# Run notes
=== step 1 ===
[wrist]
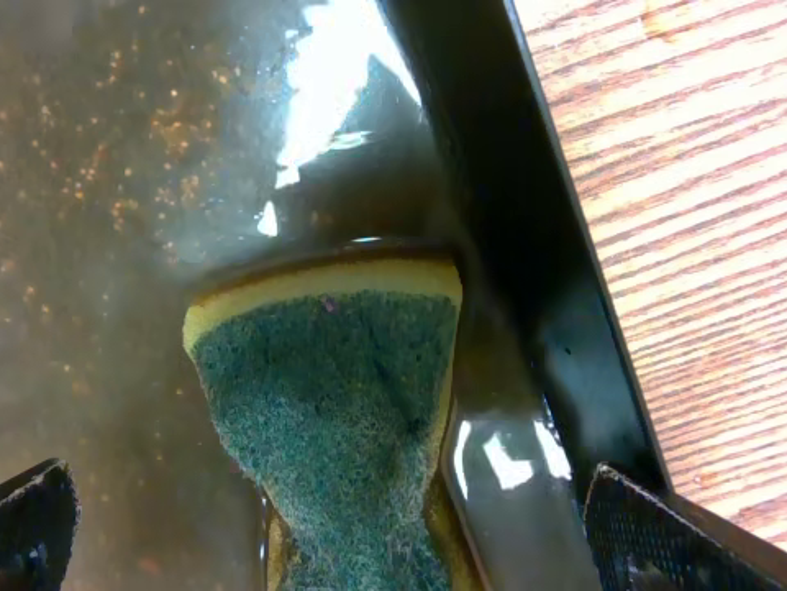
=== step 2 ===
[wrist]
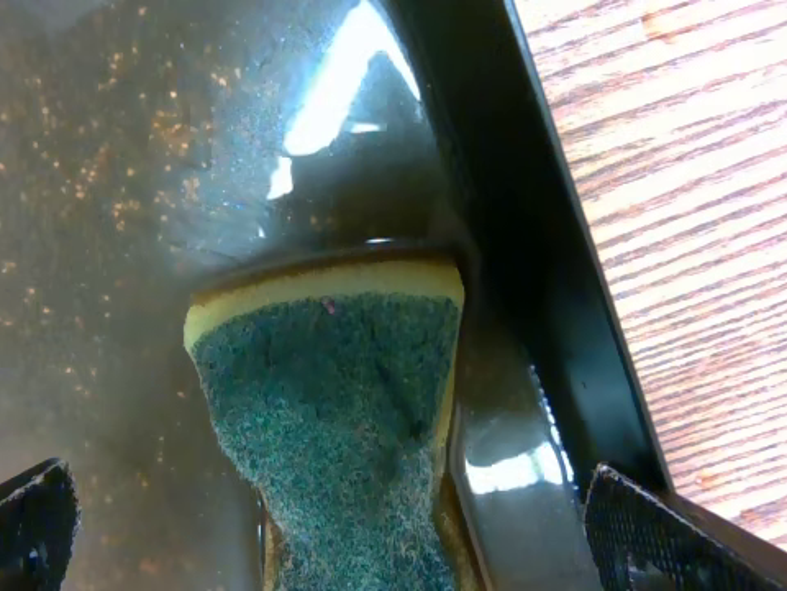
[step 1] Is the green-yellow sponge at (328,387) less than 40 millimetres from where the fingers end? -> yes
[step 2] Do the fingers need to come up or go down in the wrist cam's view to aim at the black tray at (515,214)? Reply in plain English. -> Move up in the image.
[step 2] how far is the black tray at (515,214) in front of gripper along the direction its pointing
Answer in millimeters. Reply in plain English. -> Approximately 41 millimetres.
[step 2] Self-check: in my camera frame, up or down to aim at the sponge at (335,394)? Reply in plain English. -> Up, toward the sponge at (335,394).
